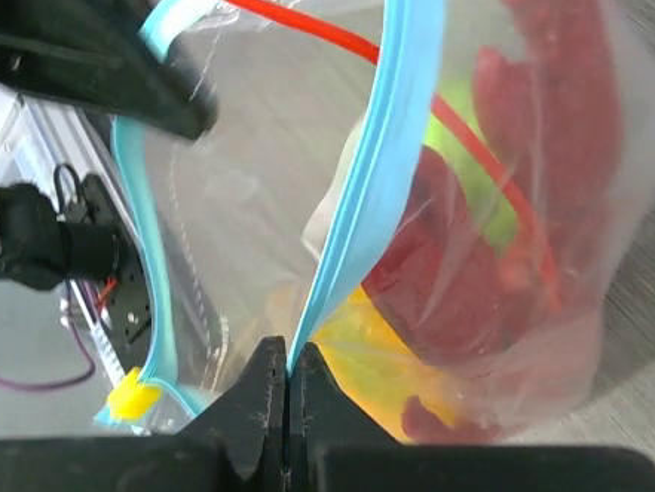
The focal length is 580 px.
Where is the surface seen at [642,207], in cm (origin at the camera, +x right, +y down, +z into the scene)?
(17.7, -2.1, 33.6)

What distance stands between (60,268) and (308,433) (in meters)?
0.53

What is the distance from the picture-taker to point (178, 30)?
0.676 ft

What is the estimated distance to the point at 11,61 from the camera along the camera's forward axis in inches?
8.43

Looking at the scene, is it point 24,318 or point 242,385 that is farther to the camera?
point 24,318

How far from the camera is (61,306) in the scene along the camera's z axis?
0.68m

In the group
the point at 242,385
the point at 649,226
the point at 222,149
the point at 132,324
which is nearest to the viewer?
the point at 242,385

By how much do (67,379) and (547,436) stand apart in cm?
53.6

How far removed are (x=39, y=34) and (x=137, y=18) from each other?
0.120 feet

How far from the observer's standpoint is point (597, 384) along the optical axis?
350 mm

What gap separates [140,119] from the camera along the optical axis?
223 mm

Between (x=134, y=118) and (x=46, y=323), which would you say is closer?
(x=134, y=118)

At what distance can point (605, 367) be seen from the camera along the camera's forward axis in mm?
349

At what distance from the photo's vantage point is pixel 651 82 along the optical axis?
34.1 cm

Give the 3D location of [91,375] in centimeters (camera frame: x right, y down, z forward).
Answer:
(-26.6, 14.5, 63.6)

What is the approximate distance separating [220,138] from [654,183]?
0.24 m

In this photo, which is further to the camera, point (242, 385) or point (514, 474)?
point (242, 385)

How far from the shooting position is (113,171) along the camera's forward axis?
65.3cm

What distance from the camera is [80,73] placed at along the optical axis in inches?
8.54

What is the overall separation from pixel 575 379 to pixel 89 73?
0.30 m

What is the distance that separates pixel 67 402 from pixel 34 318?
0.412 feet

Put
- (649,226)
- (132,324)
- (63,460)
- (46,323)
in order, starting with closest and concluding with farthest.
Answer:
(63,460)
(649,226)
(132,324)
(46,323)

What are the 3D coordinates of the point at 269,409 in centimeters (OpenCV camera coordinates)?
(-0.9, 2.7, 9.3)
